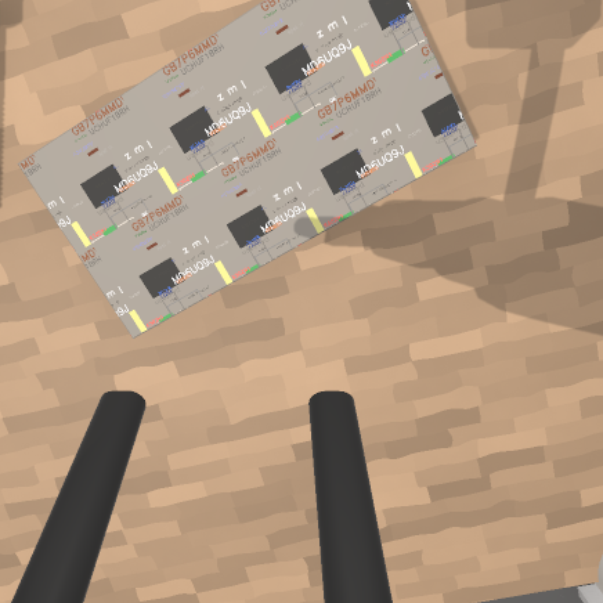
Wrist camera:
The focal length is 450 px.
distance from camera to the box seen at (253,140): 0.24 m.
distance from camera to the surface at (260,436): 0.32 m.
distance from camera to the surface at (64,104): 0.26 m.
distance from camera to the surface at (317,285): 0.29 m.
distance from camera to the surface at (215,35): 0.23 m.
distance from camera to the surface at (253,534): 0.34 m.
